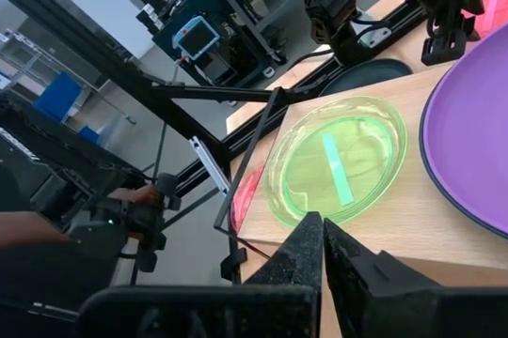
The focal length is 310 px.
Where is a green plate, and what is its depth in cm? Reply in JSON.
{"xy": [335, 162], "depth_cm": 30.6}
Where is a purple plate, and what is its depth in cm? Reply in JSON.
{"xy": [504, 127], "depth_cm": 20.9}
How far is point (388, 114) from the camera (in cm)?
29.4
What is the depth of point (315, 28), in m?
0.573
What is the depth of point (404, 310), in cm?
4.4
